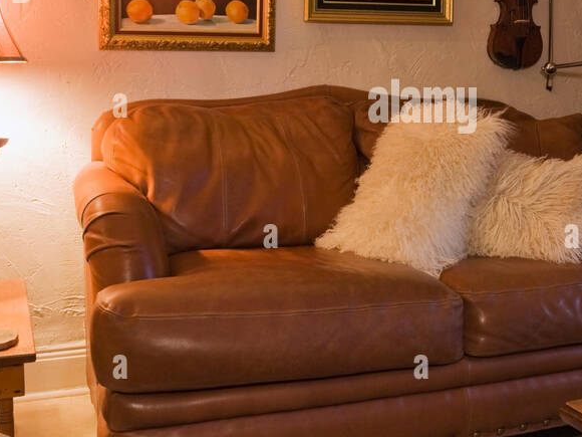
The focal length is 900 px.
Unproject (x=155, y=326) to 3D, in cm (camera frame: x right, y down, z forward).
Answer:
(-30, 24, 215)

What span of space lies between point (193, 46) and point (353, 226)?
98cm

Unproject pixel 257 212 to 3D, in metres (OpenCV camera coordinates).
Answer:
(-0.10, -0.02, 2.93)

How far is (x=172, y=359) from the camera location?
2.16 m

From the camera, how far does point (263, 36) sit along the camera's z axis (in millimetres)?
3354

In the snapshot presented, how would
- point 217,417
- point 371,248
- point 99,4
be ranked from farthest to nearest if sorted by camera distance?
point 99,4, point 371,248, point 217,417

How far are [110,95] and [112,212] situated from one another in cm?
98

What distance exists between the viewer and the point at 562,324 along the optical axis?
2.45 meters

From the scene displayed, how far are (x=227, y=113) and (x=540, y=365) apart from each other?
1.37 metres

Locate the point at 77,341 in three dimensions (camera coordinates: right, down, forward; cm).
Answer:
(-72, 42, 330)

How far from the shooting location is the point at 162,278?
92.8 inches

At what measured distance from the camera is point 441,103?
3114 mm

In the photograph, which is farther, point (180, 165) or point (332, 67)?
point (332, 67)

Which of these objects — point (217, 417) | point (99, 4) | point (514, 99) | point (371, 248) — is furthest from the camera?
point (514, 99)

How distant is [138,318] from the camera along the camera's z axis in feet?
7.07

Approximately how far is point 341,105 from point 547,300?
1.15 metres

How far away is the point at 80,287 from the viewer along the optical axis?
3.30 meters

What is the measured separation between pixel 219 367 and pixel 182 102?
131cm

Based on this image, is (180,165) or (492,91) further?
(492,91)

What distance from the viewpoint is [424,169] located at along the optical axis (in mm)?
2693

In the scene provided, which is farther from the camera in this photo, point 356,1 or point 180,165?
point 356,1

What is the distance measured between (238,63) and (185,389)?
59.7 inches

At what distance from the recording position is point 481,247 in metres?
2.77
